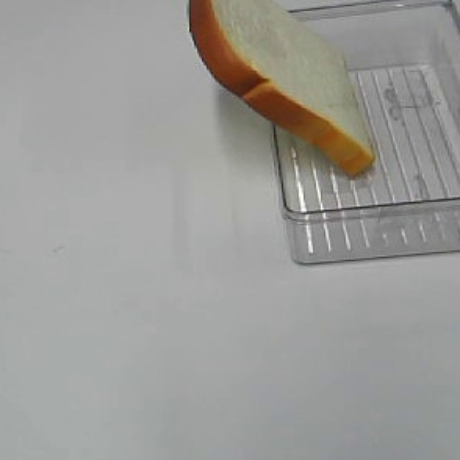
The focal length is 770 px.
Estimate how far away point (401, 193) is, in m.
0.476
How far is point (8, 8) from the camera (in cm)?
64.6
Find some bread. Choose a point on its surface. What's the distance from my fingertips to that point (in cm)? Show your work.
Where the fingertips would meet: pixel (190, 453), depth ≈ 12.1 cm
Bread: pixel (258, 50), depth ≈ 44.2 cm
Forward = object depth - fingertip depth = 44.2 - 12.1 = 32.1 cm
Right of the fingertips ≈ 3.9 cm
Down from the fingertips ≈ -14.6 cm
Straight-line distance = √(forward² + right² + down²) = √(32.1² + 3.9² + (-14.6)²) = 35.5 cm
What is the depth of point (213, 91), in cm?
55.5
